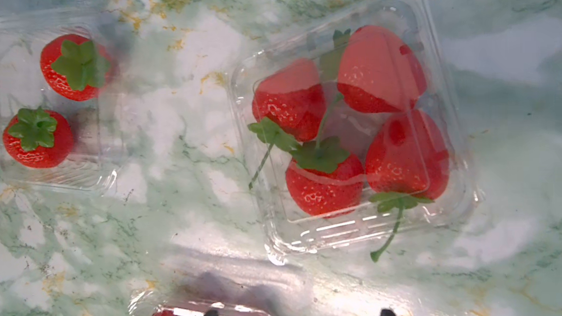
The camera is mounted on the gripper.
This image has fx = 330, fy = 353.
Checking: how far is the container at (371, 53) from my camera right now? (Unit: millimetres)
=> About 149 mm.
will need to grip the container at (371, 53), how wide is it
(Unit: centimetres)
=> About 12.2 cm.
